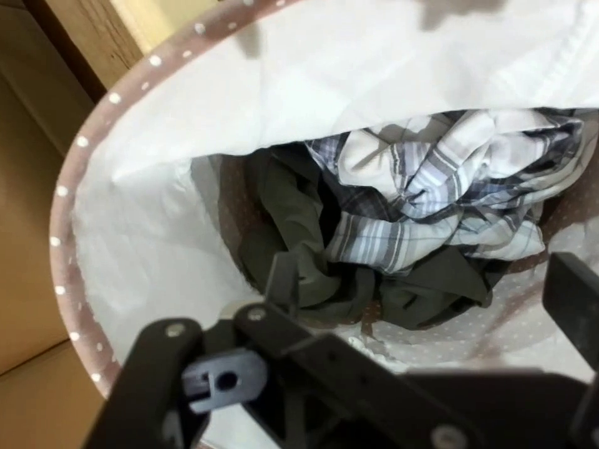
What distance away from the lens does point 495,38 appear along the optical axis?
22.7 cm

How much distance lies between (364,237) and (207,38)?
0.276 meters

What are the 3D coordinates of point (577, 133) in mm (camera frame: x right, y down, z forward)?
(228, -75, 359)

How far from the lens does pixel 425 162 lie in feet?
1.308

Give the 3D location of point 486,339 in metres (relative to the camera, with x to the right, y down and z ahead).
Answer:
(0.198, 0.122, 0.469)

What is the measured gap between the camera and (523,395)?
0.086 m

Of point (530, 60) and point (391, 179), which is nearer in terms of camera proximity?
point (530, 60)

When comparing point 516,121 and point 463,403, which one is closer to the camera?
point 463,403

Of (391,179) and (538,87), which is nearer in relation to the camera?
(538,87)

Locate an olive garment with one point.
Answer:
[305,249]

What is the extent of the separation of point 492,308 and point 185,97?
411 mm

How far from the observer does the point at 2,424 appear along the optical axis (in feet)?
3.157

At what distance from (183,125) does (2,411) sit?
94.5 centimetres

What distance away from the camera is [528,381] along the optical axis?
90 millimetres

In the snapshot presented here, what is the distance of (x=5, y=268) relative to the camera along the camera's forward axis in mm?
800

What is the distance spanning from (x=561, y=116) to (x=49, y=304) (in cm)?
84.0

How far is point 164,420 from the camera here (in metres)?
0.084

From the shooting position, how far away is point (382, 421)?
72mm
